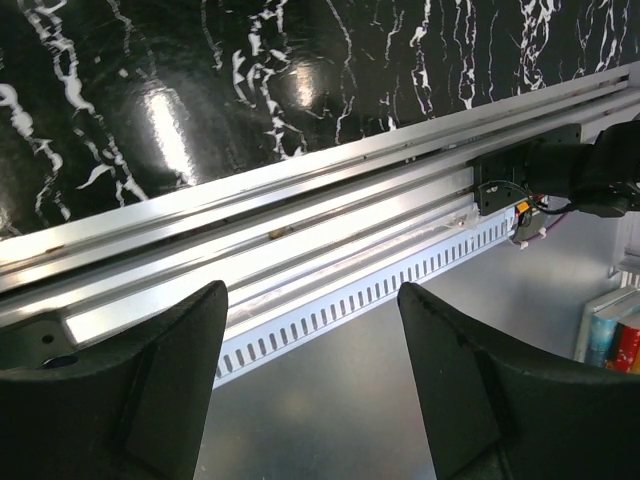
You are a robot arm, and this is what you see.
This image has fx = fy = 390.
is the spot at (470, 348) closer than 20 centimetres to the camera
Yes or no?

Yes.

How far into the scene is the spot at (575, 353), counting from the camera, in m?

0.681

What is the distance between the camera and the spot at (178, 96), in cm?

26.5

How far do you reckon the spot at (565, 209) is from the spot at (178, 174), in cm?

41.7

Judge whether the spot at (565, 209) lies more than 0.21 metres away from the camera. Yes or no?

Yes.

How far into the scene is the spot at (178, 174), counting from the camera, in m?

0.278

